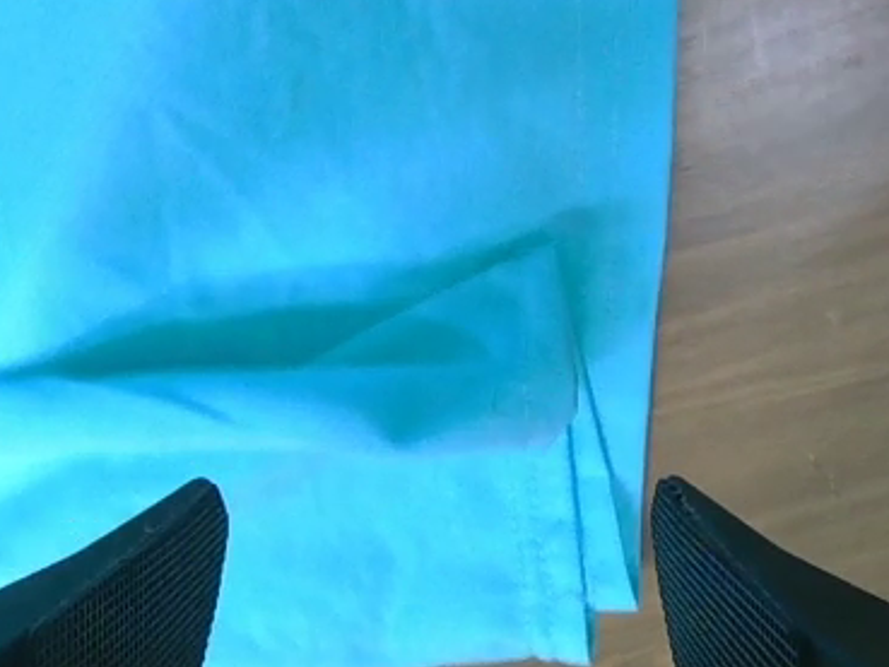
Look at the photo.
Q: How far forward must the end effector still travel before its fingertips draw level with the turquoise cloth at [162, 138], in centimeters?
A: 7
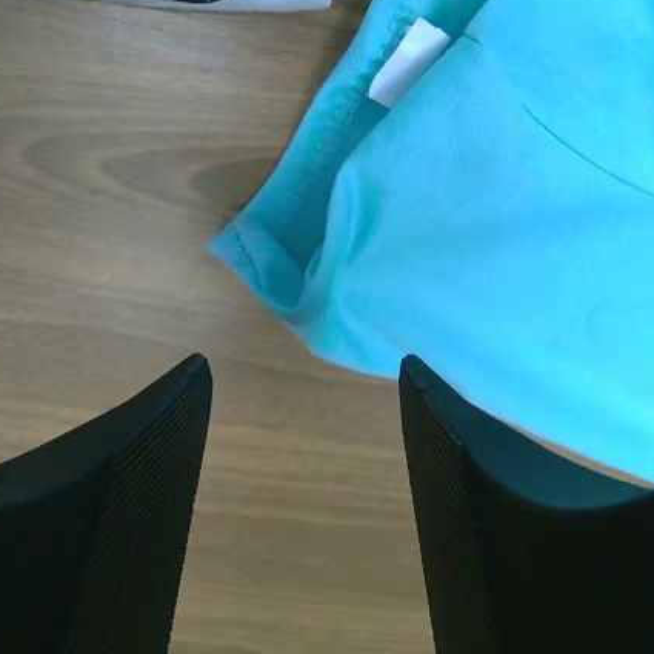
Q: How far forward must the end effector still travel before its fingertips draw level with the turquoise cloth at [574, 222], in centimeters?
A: 6
